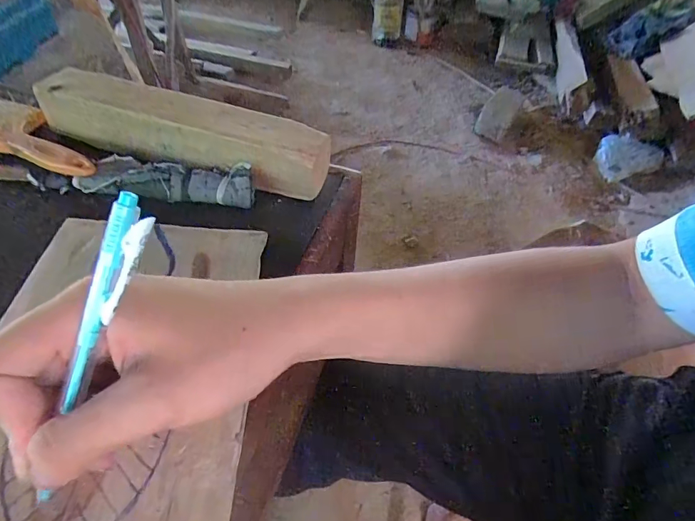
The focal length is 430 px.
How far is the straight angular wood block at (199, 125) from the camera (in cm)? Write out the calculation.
Endpoints: (34, 94), (328, 167)
Physical span ≈ 25.0 cm
Span in pixels = √((328 - 34)² + (167 - 94)²) = 303 px
Depth = focal length · physical span / span in pixels = 430 · 25.0 / 303 = 35.5 cm
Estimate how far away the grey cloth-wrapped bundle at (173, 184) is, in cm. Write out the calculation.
Endpoints: (71, 179), (254, 192)
Physical span ≈ 14.1 cm
Span in pixels = √((254 - 71)² + (192 - 179)²) = 183 px
Depth = focal length · physical span / span in pixels = 430 · 14.1 / 183 = 33.1 cm
